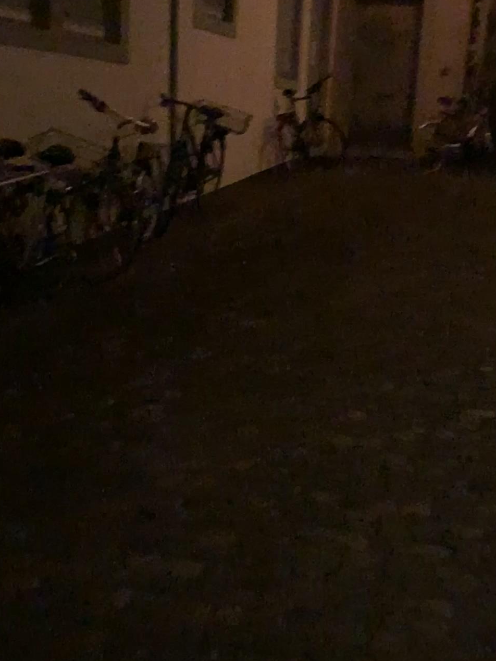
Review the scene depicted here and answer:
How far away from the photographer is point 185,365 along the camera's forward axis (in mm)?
4074

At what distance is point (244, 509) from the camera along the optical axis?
272cm

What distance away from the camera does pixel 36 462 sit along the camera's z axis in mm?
3086

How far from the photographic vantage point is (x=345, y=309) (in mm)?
4944

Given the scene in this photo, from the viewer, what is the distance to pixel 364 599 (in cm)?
224

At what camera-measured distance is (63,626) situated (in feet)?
7.09

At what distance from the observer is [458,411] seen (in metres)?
3.45

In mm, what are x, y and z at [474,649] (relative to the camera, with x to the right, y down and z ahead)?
(569, 804, 2021)

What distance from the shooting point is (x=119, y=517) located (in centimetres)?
270

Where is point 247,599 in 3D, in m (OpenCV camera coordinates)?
(0.00, 0.74, 2.26)

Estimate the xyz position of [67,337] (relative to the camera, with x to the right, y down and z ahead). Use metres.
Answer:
(-0.96, 0.04, 4.48)

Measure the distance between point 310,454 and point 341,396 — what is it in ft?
1.98

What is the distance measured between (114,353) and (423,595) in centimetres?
239

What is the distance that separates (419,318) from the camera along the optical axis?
4.79m
